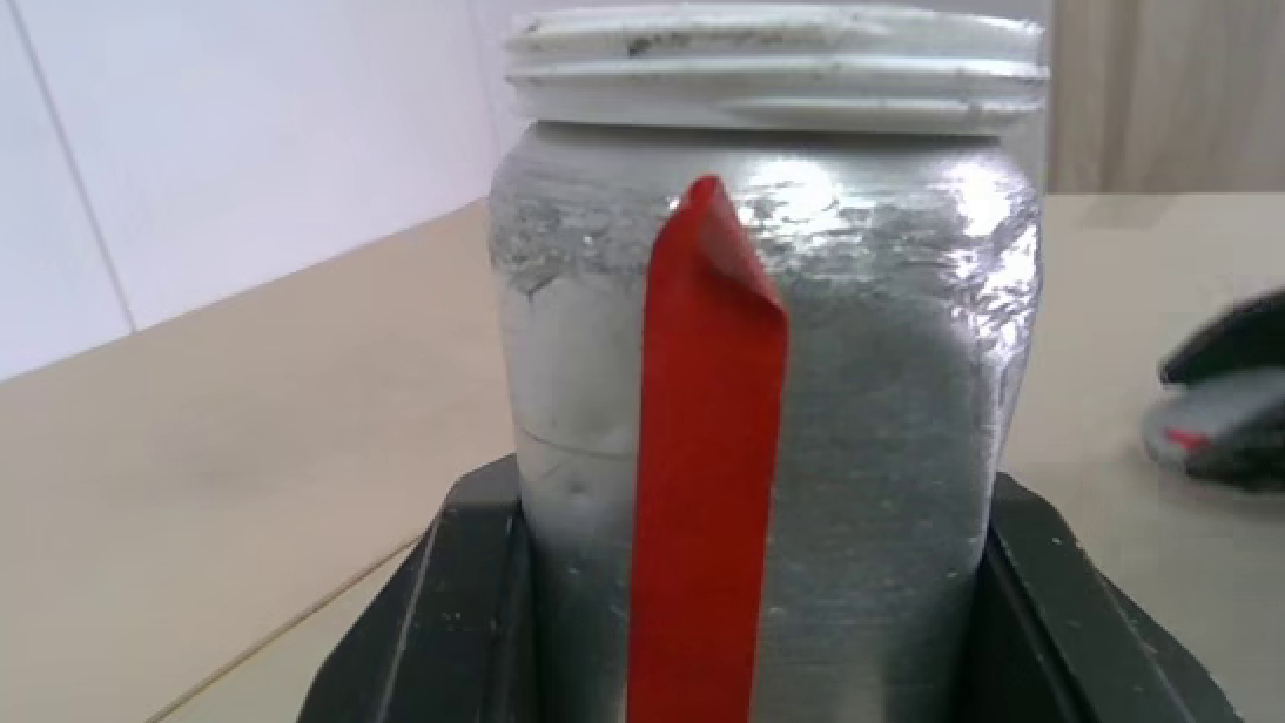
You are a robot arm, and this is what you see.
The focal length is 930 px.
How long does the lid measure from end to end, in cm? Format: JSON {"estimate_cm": 3.7}
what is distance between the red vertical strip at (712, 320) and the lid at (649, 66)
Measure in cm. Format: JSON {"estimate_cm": 1.7}
